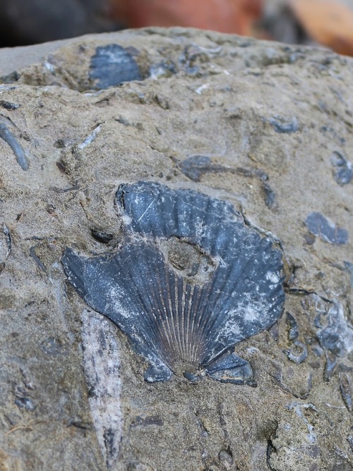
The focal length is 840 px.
Estimate how far from the lens the embedded fossil fragment near [183, 283] is. [m] Number only. Answer: 0.264
Estimate how far from the lens the spot at [24, 252] is. [m] Number only. Answer: 0.258
Estimate how far from the lens the spot at [301, 98] is. [m] Number only. Answer: 0.338
Estimate how far from the lens the spot at [45, 162] is. [m] Number only. Answer: 0.276
Estimate how far from the lens the spot at [116, 68] is. [m] Number only. Answer: 0.323
Roughly how far is the spot at [116, 68] from the embedded fossil fragment near [183, 283] in the actual scene? [m] Number only. Answer: 0.102
